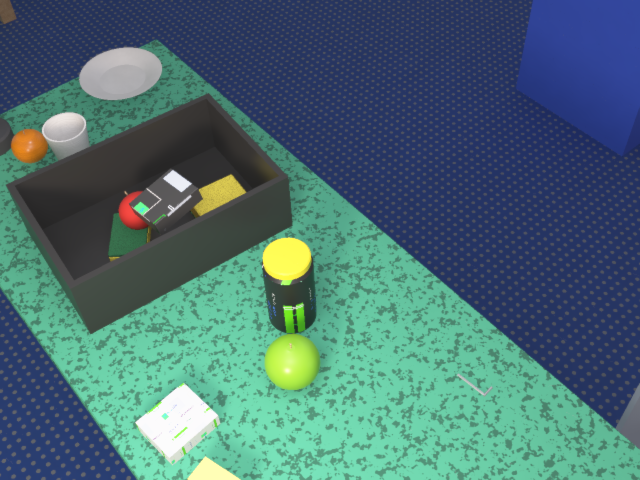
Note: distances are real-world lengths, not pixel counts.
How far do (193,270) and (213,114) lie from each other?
30.2cm

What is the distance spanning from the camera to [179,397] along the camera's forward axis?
3.827ft

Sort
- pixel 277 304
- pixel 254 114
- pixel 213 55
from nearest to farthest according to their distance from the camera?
pixel 277 304, pixel 254 114, pixel 213 55

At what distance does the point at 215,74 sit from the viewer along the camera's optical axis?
9.467 feet

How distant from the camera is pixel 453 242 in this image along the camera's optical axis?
7.735 ft

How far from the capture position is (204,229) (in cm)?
127.3

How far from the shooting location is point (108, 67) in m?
1.692

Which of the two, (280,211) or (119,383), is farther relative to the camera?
(280,211)

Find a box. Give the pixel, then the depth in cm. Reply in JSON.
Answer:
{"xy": [166, 201], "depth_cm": 128.4}

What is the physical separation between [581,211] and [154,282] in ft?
5.070

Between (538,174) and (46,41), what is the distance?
185.8 centimetres

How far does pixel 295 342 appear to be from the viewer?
45.82 inches

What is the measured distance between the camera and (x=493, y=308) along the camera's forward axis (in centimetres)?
220.5

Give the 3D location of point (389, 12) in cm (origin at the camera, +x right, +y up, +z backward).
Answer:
(26.4, 86.4, -309.0)

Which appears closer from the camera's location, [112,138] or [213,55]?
[112,138]

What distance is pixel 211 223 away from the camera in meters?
1.274

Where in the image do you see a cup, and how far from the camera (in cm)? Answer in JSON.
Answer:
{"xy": [65, 131], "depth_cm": 149.5}

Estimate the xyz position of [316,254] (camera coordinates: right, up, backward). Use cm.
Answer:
(-0.6, -2.4, -136.2)

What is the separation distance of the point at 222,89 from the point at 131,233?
1554mm
